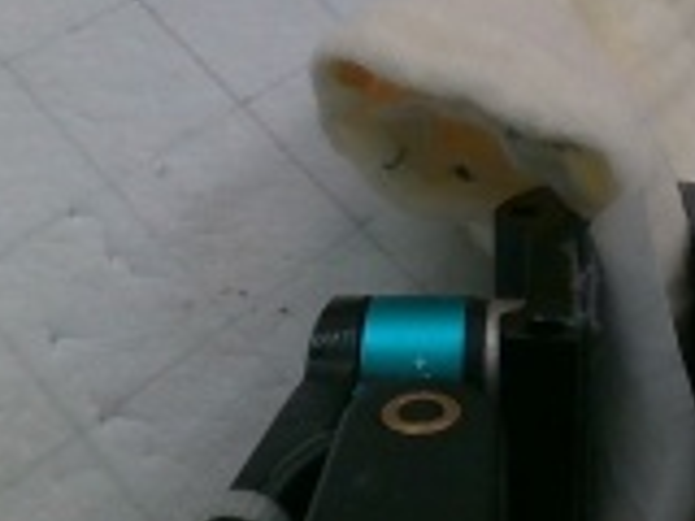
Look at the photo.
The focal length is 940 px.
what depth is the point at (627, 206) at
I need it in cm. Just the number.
8.1

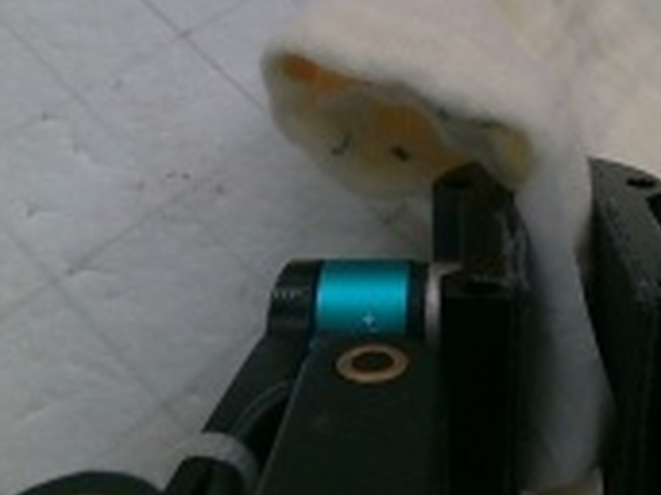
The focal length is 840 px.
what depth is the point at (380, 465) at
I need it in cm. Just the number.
6.0

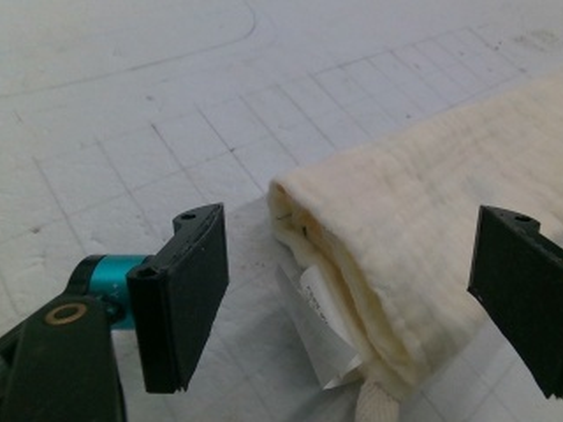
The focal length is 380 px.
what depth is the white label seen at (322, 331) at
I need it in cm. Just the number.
9.5

